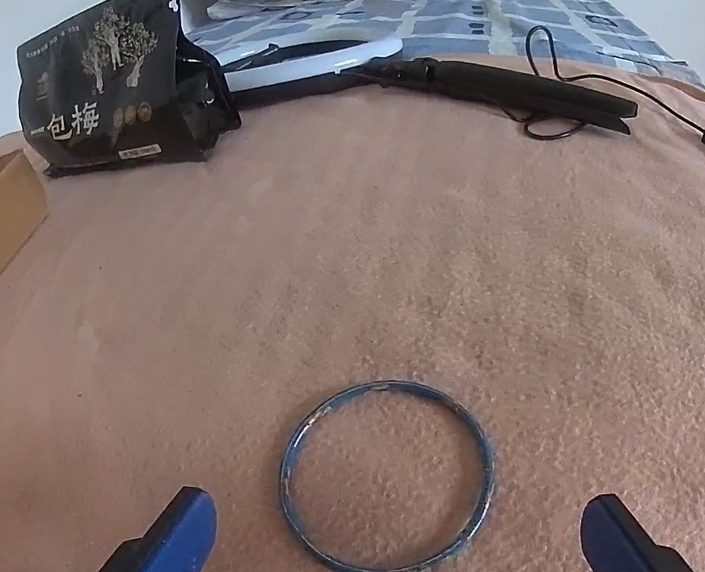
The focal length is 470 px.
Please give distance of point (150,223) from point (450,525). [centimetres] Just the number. 25.7
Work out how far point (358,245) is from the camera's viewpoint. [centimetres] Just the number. 23.2
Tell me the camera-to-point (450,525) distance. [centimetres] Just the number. 12.7
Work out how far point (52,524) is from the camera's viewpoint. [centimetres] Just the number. 14.5
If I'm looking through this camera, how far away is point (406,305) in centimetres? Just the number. 19.7
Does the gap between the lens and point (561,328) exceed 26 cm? nope
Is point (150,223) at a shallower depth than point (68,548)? nope
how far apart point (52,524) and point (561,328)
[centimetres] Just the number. 22.5
